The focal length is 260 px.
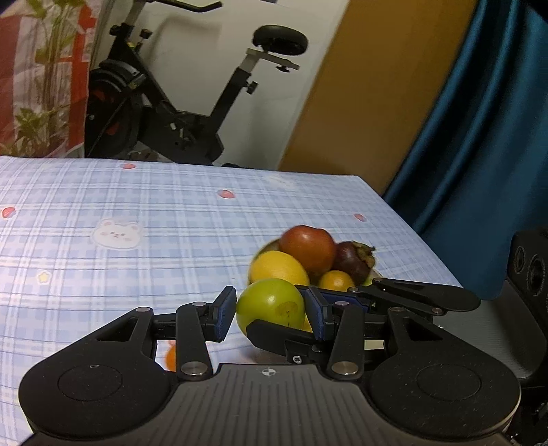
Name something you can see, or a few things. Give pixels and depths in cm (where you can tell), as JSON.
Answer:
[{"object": "yellow citrus", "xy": [279, 268], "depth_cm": 24.0}, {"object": "tabletop", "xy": [137, 274], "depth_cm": 23.9}, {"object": "mangosteen", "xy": [355, 259], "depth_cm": 29.2}, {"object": "bowl", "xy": [267, 247]}, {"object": "red apple", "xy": [307, 249], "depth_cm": 27.5}, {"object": "green fruit", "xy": [269, 300], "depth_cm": 14.0}]

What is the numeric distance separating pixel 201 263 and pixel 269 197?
195 mm

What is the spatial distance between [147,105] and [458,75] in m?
1.141

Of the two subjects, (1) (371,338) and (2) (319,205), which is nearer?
(1) (371,338)

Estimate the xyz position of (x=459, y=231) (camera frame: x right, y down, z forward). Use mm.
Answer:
(454, 3, 490)

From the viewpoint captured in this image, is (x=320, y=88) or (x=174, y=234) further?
(x=320, y=88)

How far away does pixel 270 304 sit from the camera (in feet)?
0.456

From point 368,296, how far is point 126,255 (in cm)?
24.3

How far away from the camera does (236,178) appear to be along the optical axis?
17.72 inches

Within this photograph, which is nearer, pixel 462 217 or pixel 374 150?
pixel 462 217

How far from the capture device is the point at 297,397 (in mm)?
49

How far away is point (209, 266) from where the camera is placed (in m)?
0.283

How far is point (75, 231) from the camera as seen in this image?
0.243 metres

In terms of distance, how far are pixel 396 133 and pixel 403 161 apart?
8.8 cm

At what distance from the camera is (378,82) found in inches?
20.21

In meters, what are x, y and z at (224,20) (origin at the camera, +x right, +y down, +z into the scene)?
(-0.211, -0.974, 0.881)

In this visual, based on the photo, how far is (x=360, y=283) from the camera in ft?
0.971

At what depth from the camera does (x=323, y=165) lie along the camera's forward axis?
2.220 ft
